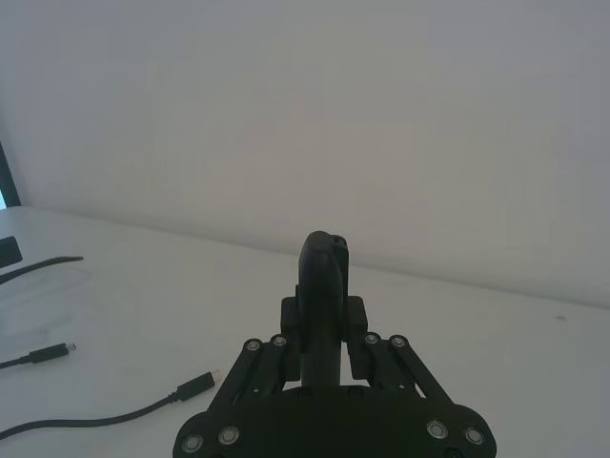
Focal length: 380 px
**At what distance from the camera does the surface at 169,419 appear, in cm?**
28.1

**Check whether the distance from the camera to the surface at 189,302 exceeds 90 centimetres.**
no

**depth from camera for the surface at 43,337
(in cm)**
37.1

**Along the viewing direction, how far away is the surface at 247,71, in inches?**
19.4

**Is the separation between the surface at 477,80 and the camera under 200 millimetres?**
no

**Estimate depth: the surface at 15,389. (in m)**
0.311

